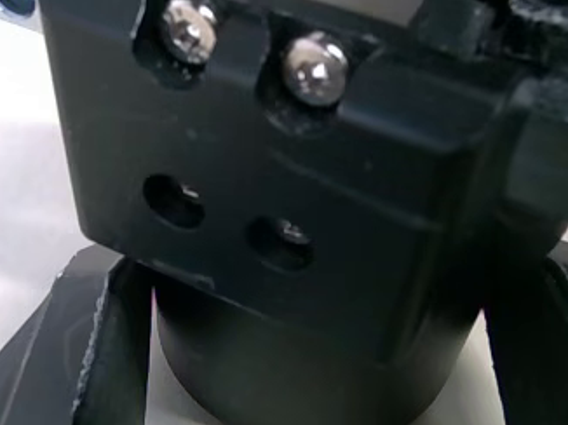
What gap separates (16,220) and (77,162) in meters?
0.06

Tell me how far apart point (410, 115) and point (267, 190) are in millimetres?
14

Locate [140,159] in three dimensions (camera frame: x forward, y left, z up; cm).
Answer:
(6.0, 1.3, 0.5)

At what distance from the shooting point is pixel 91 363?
6.5cm

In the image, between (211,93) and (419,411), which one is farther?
(419,411)

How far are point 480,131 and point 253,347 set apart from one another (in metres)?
0.04

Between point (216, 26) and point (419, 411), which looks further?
point (419, 411)

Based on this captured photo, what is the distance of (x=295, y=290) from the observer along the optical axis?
61 mm

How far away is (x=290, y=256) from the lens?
2.40 inches

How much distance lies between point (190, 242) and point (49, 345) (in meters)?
0.02

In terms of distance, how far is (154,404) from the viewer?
9.5 cm

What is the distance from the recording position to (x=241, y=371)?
0.259 ft

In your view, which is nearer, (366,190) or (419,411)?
(366,190)

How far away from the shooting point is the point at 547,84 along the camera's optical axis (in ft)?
0.18

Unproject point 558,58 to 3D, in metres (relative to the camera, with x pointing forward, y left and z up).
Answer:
(0.054, -0.021, 0.012)

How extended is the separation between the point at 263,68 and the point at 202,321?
35 millimetres

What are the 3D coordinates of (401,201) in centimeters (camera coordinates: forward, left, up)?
(5.2, -0.9, 0.1)

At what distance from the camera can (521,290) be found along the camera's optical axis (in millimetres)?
78

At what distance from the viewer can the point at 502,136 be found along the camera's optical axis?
0.05m

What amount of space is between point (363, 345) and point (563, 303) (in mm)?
23

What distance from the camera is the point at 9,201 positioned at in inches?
4.60
